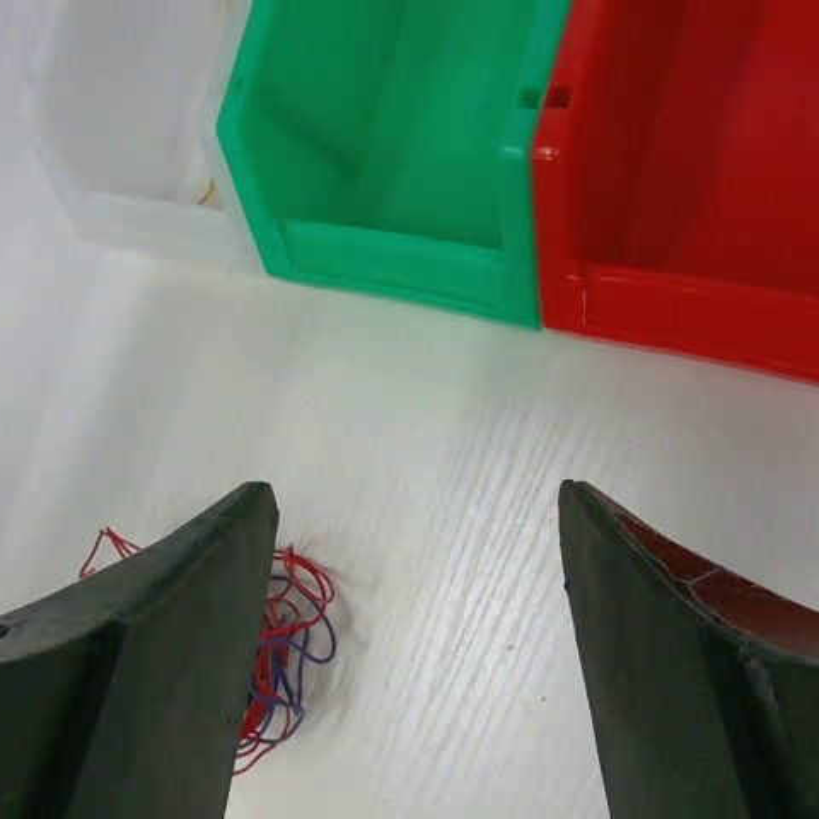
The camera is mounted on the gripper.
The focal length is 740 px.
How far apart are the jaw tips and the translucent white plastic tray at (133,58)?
30.7 cm
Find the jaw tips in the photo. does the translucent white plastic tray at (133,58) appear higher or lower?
higher
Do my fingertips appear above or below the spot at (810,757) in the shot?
above
